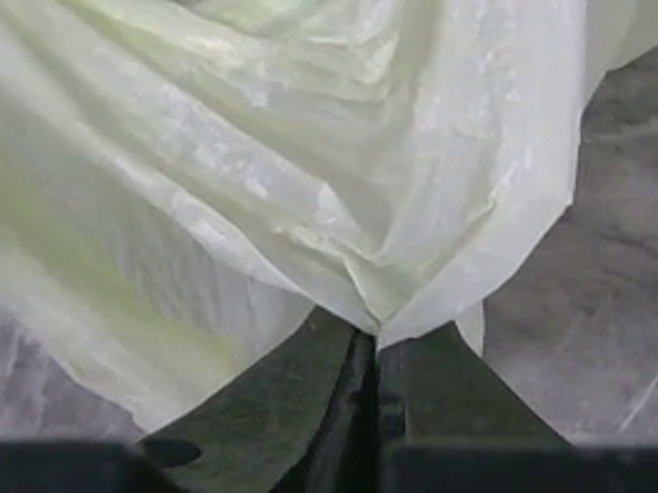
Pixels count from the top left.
Query: How far from the camera would you say the point at column 193, row 148 is?
A. 6.0 centimetres
B. 13.5 centimetres
C. 4.0 centimetres
D. 9.0 centimetres
Result: B
Query: Estimate the camera's range to the point at column 331, row 31.
A. 12.4 centimetres
B. 23.6 centimetres
C. 6.5 centimetres
Result: A
Query: The point at column 218, row 123 is how far from the point at column 351, row 26?
A. 1.1 centimetres
B. 5.0 centimetres
C. 2.4 centimetres
Result: C
Query: What's the range from the camera to the point at column 351, row 26?
A. 12.1 centimetres
B. 17.5 centimetres
Result: A
Query: How far away from the viewer does the point at column 296, row 469 sit?
A. 7.3 centimetres
B. 13.5 centimetres
Result: A
Query: How far is the point at column 331, row 31 from the point at column 359, row 28?
Result: 0.5 centimetres
